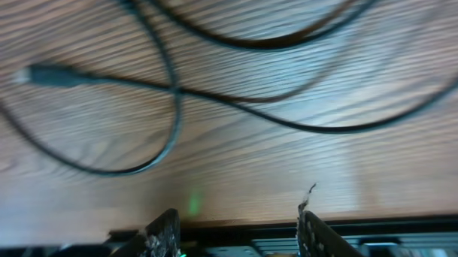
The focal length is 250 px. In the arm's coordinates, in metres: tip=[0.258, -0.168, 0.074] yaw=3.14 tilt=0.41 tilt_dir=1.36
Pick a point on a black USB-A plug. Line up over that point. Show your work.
Black USB-A plug: pixel (50, 75)
Spot straight below the gripper: (253, 88)
Offset right in the picture: about -0.129 m
Offset up in the picture: about 0.001 m
Picture right, in the arm's axes = (cos(yaw), sin(yaw)) = (cos(3.14), sin(3.14)) = (-1.000, 0.002)
Picture up, in the arm's axes = (-sin(yaw), cos(yaw)) = (-0.002, -1.000)
Move = offset right * picture right + offset up * picture up = -0.129 * (-1.000, 0.002) + 0.001 * (-0.002, -1.000) = (0.129, -0.001) m
Target = tip + move = (0.258, -0.168) + (0.129, -0.001) = (0.387, -0.169) m
Length of the move = sqrt(0.129^2 + (-0.001)^2) = 0.129 m
Lined up to begin with (within 0.02 m)? 0.129 >= 0.02, so no
